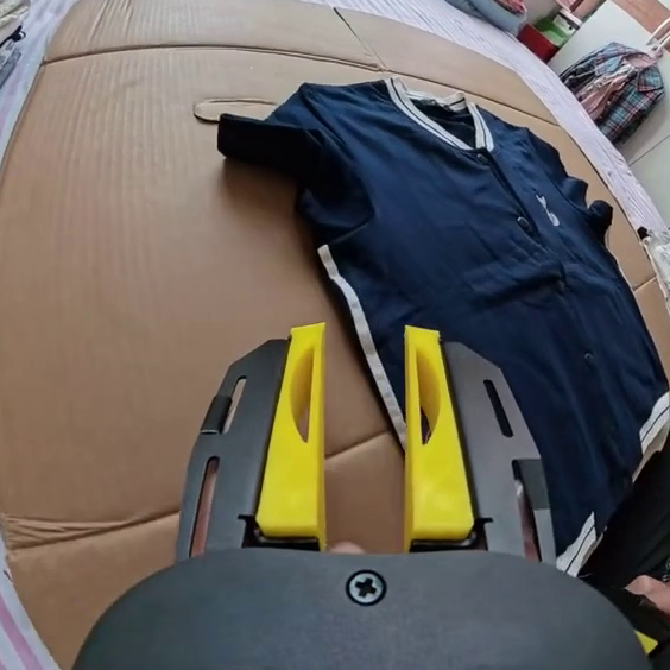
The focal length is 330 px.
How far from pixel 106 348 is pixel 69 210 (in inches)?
5.42

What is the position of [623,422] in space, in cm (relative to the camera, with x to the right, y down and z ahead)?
(44.6, 13.9, 39.0)

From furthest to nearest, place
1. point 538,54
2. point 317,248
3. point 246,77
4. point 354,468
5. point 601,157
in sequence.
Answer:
point 538,54 > point 601,157 > point 246,77 > point 317,248 > point 354,468

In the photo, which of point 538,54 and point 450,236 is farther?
point 538,54

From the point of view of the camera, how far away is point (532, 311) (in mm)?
375

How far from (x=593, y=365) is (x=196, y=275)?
512mm

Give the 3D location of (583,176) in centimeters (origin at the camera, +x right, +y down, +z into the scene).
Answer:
(69.0, -44.4, 70.8)

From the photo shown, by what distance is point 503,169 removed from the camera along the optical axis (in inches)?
18.53

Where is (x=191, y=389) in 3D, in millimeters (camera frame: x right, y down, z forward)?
(-102, 38, 226)

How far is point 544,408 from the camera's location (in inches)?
13.12

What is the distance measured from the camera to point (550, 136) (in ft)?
2.366

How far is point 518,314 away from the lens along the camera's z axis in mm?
364

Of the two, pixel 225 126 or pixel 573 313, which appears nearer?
pixel 225 126

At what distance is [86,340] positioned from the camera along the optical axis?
207mm

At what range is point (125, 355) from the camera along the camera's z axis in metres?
0.215

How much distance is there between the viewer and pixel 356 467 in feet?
0.823

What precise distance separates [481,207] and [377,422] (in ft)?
1.091

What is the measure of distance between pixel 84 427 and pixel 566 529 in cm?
48.2

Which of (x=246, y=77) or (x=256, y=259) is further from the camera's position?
(x=246, y=77)

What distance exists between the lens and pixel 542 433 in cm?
32.1

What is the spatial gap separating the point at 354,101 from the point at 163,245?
0.353 metres

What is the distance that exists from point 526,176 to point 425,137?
0.240 meters

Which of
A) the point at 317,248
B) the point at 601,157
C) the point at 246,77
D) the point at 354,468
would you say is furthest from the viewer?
the point at 601,157
